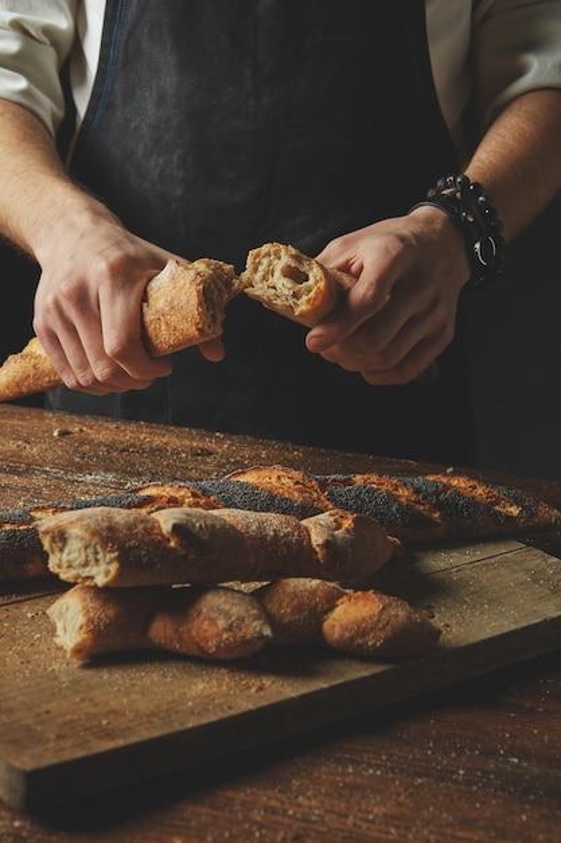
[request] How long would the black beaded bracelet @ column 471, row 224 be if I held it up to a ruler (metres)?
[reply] It's 0.09 meters long.
